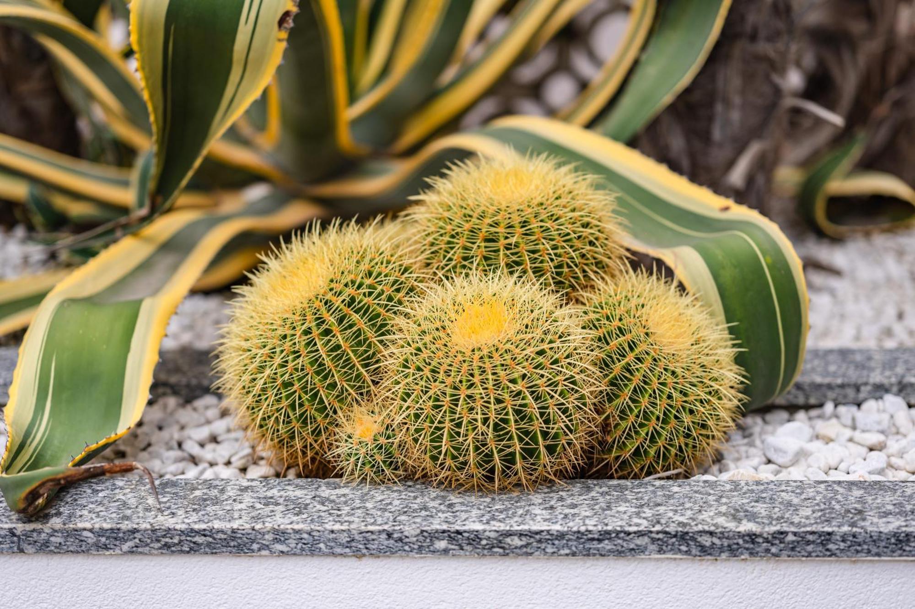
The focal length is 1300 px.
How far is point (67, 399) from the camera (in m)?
1.217
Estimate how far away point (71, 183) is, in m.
1.724
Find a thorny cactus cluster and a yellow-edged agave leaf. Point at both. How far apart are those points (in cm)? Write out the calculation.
Thorny cactus cluster: at (477, 341), depth ≈ 108.8 cm
Yellow-edged agave leaf: at (652, 227), depth ≈ 134.4 cm
Offset in the image plane ≈ 21.5 cm
Depth offset = 134.4 - 108.8 = 25.6 cm
Straight-line distance = √(offset in the image plane² + depth offset²) = √(21.5² + 25.6²) = 33.4 cm
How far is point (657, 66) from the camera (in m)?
1.556
